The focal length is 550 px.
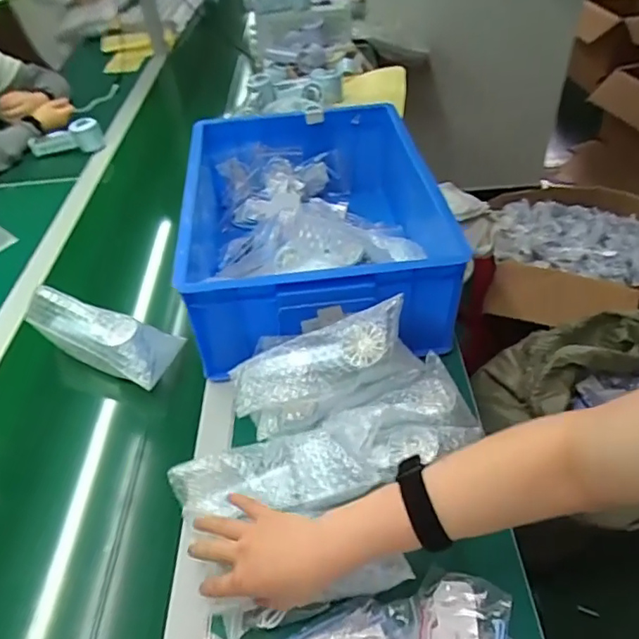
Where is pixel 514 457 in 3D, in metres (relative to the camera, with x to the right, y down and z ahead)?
(0.138, 0.098, 0.392)

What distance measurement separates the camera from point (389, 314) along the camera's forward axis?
0.60 meters

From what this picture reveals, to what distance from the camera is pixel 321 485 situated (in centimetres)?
50.8

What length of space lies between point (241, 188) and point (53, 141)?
518 mm

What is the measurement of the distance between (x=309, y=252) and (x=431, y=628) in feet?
1.52

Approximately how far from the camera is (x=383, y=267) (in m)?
0.62

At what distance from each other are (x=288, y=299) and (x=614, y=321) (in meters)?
0.77

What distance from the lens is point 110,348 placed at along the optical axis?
2.323 ft

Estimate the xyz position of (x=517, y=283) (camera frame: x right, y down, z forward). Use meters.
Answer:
(0.492, -0.088, 1.375)

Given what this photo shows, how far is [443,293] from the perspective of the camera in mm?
665

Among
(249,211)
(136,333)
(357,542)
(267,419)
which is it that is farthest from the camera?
(249,211)

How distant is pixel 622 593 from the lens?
1.14 meters

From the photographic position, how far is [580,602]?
115.0cm

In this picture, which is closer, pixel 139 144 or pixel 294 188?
pixel 294 188

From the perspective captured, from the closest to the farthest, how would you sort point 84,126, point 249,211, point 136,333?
point 136,333 < point 249,211 < point 84,126

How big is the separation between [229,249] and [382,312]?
1.233 ft

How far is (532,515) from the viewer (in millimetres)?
400

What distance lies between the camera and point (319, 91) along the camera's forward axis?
1.13m

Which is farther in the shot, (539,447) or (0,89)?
(0,89)

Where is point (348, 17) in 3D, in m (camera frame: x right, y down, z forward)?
(0.074, -0.788, 1.445)

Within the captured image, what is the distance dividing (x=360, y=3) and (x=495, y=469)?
141.4 centimetres

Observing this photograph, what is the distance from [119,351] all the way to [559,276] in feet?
3.47

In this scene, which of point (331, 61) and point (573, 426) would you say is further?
point (331, 61)
